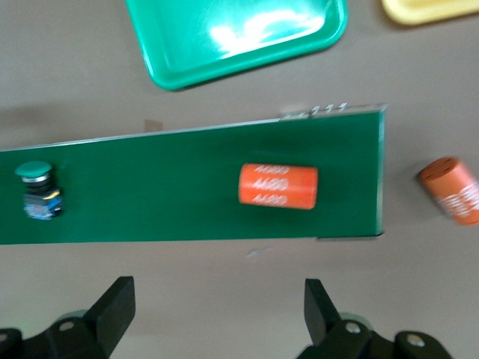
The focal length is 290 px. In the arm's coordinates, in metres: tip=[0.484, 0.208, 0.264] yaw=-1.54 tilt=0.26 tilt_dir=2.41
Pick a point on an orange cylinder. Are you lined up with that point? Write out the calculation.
Orange cylinder: at (266, 185)
Spot straight below the gripper: (257, 189)
Gap right in the picture ≈ 0.010 m
Gap up in the picture ≈ 0.006 m
Picture right, in the arm's axes = (cos(yaw), sin(yaw)) = (cos(-1.54), sin(-1.54)) = (0.031, -1.000)
Picture up, in the arm's axes = (-sin(yaw), cos(yaw)) = (1.000, 0.031)
Move = gap right × picture right + gap up × picture up = 0.010 × (0.031, -1.000) + 0.006 × (1.000, 0.031) = (0.006, -0.010) m
New position = tip + move = (0.484, 0.208) + (0.006, -0.010) = (0.490, 0.198) m
Distance to move = √(0.006² + (-0.010)²) = 0.012 m
Lined up (within 0.02 m)? 0.012 < 0.02, so yes
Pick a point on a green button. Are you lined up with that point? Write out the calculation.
Green button: at (37, 168)
Spot straight below the gripper: (257, 189)
Gap right in the picture ≈ -0.307 m
Gap up in the picture ≈ 0.007 m
Picture right, in the arm's axes = (cos(yaw), sin(yaw)) = (cos(-1.54), sin(-1.54)) = (0.031, -1.000)
Picture up, in the arm's axes = (-sin(yaw), cos(yaw)) = (1.000, 0.031)
Move = gap right × picture right + gap up × picture up = -0.307 × (0.031, -1.000) + 0.007 × (1.000, 0.031) = (-0.003, 0.307) m
New position = tip + move = (0.484, 0.208) + (-0.003, 0.307) = (0.481, 0.515) m
Distance to move = √((-0.003)² + 0.307²) = 0.307 m
Lined up (within 0.02 m)? 0.307 ≥ 0.02, so no
